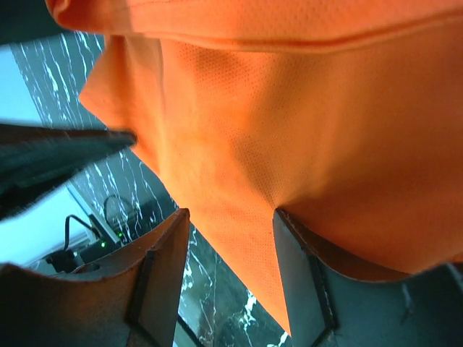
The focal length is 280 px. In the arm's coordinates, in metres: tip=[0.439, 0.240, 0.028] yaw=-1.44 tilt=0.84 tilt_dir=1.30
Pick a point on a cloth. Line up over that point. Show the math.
Cloth: pixel (304, 123)
Spot straight below the gripper: (242, 206)
Offset right in the image ~ 0.031 m
Offset up in the image ~ 0.056 m
Image right, in the arm's axes = (cos(yaw), sin(yaw)) = (cos(-1.44), sin(-1.44)) = (0.130, -0.991)
Image up, in the arm's axes = (-sin(yaw), cos(yaw)) = (0.991, 0.130)
Move = offset right * image right + offset up * image up = 0.031 * (0.130, -0.991) + 0.056 * (0.991, 0.130) = (0.060, -0.023) m
Target = tip + move = (0.439, 0.240) + (0.060, -0.023) = (0.499, 0.217) m
Length of the move = sqrt(0.060**2 + (-0.023)**2) = 0.064 m
Lined up before the move (within 0.02 m)? 0.064 >= 0.02, so no
